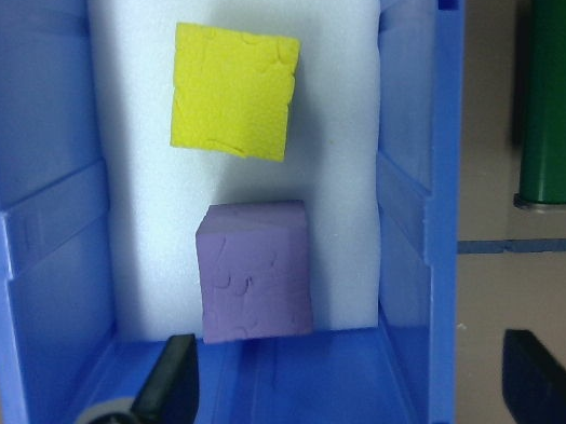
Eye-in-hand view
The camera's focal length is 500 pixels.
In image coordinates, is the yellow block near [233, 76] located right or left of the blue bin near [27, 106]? right
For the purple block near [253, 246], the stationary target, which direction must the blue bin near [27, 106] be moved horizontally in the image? right
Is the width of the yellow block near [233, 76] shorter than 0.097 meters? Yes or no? yes
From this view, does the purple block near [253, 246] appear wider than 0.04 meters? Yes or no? yes
